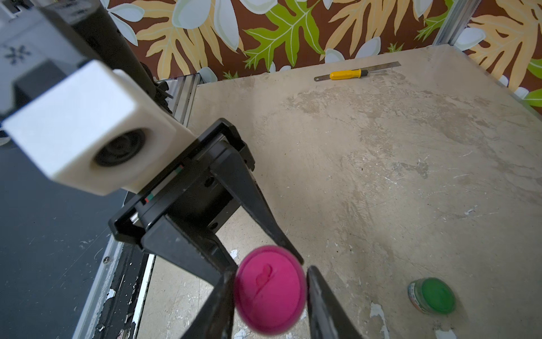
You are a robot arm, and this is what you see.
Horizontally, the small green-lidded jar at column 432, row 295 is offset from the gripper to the right.
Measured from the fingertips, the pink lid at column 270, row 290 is 1.2 cm away.
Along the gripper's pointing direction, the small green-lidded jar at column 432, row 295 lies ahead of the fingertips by 6.8 cm.
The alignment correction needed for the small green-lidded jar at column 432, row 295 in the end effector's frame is 17.8 cm right and 12.3 cm down.
